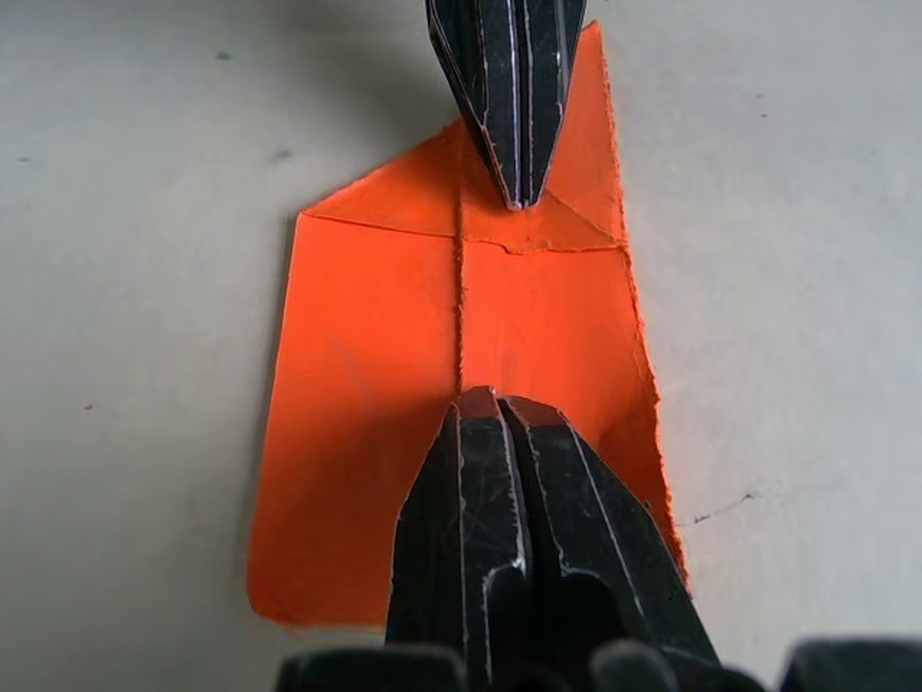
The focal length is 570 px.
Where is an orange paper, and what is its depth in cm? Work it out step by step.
Position in the image: (430, 291)
Edges: (278, 356), (635, 301)
Size in the image = √((635 - 278)² + (356 - 301)²) = 361 px
Real size ≈ 7.3 cm
Depth = focal length × real size / size in the image = 570 × 7.3 / 361 = 11.5 cm
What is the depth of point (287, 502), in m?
0.097
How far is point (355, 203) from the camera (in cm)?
12.4
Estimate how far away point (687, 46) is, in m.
0.154
